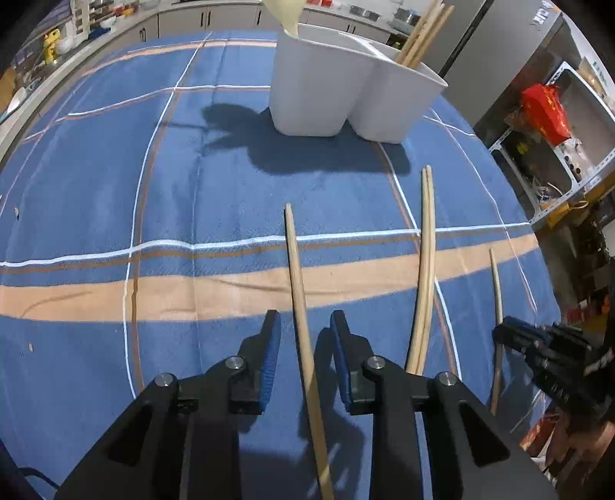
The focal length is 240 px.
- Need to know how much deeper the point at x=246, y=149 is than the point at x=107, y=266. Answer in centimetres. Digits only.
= 6.2
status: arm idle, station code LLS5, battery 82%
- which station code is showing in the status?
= the station code is LLS5.
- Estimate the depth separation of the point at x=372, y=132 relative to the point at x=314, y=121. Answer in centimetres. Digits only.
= 2.7
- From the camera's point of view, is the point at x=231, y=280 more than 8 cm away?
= Yep.
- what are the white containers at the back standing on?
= they're standing on the blue striped tablecloth.
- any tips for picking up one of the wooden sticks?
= grip it gently near the middle
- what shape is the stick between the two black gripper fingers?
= long, thin and straight
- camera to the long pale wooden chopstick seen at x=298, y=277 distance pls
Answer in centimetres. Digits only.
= 14.0
